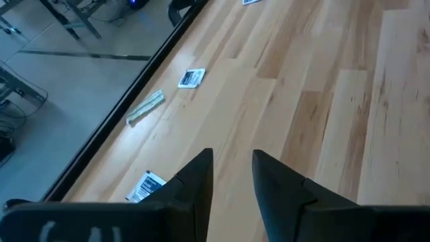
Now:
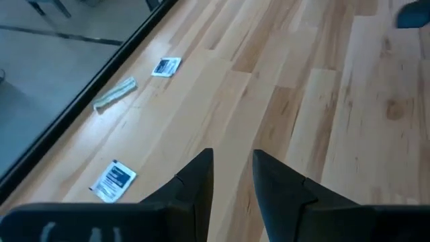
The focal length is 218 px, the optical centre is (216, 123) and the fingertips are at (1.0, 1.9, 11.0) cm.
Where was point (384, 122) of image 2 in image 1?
[427, 121]
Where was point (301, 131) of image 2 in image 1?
[333, 135]
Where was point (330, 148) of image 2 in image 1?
[367, 152]
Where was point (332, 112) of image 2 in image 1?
[366, 114]
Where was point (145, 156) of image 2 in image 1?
[176, 167]
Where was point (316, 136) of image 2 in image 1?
[350, 140]
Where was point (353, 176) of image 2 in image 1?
[394, 182]
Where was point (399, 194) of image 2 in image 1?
out of view
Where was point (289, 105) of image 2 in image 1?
[318, 110]
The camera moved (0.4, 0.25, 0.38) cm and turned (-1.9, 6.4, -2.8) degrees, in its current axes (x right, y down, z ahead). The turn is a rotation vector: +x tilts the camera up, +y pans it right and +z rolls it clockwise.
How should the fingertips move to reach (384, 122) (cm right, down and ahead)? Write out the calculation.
Same point in image 1: (427, 121)
Lens distortion: small
Corrected for the turn = (427, 121) rotated by (1.9, -6.4, 2.8) degrees = (384, 123)
Shift in y = 123 - 122 = 1 px, too small to triangulate
Depth by eye ~ 26.6 cm
Right of the camera ~ 20.8 cm
Down from the camera ~ -0.1 cm
From the fingertips = (right, down, depth) - fingertips = (20.8, -0.1, 26.6) - (1.0, 1.9, 11.0) = (19.8, -2.0, 15.6) cm
Between the fingers? no
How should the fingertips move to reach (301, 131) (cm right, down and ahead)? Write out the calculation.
Same point in image 1: (333, 135)
Lens distortion: small
Corrected for the turn = (333, 135) rotated by (1.9, -6.4, 2.8) degrees = (303, 132)
Shift in x = 303 - 301 = 2 px, too small to triangulate
Depth by eye ~ 28.3 cm
Right of the camera = (x - centre x) * depth / focal length = (301 - 216) * 28.3 / 218 = 11.0 cm
Down from the camera = (y - centre y) * depth / focal length = (131 - 123) * 28.3 / 218 = 1.0 cm
From the fingertips = (right, down, depth) - fingertips = (11.0, 1.0, 28.3) - (1.0, 1.9, 11.0) = (10.0, -0.9, 17.3) cm
Between the fingers? no
